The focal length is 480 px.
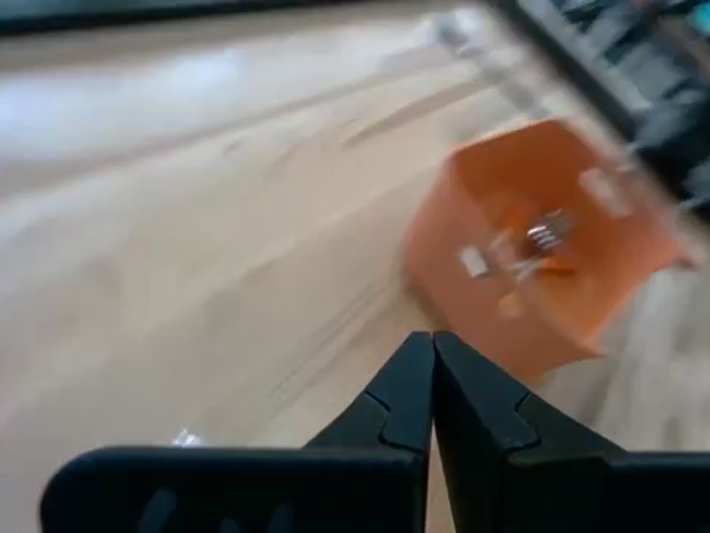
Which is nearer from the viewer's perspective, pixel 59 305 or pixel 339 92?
pixel 59 305

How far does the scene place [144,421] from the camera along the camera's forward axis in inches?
8.07

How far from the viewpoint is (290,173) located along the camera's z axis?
32.0 cm

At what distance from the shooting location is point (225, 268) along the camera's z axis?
0.856 feet

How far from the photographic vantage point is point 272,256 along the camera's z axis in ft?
0.910

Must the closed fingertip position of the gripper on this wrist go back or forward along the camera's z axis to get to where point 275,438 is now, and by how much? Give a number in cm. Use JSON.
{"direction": "forward", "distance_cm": 11.5}

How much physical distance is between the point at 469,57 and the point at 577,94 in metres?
0.200

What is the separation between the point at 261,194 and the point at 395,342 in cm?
12.1

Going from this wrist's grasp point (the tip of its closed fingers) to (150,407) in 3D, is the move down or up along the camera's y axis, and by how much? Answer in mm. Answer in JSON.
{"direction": "down", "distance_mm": 40}

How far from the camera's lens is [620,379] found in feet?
1.168

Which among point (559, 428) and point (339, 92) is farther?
point (339, 92)

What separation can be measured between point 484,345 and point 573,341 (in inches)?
2.09

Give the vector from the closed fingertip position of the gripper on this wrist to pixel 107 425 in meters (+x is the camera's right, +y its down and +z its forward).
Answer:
(-0.118, 0.044, 0.091)

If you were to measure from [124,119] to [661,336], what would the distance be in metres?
0.455

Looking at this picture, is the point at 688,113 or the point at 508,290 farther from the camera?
the point at 688,113

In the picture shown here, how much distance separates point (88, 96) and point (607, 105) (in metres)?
0.625

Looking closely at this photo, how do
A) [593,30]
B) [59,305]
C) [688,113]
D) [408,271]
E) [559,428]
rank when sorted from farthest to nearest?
[593,30] → [688,113] → [408,271] → [59,305] → [559,428]

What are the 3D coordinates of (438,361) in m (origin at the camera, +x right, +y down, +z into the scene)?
(0.015, 0.017, 0.087)

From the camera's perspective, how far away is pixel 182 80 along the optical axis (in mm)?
321

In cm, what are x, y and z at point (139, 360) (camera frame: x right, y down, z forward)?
(-9.4, 4.1, 21.8)

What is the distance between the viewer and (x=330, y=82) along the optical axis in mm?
394

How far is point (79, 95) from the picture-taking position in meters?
0.279

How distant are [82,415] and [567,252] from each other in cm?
36.8

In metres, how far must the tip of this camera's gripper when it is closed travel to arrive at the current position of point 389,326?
0.180

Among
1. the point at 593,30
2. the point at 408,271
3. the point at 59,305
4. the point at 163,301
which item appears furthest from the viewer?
the point at 593,30

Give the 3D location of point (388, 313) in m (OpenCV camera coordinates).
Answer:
(0.021, 0.028, 0.292)

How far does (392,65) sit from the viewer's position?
453mm
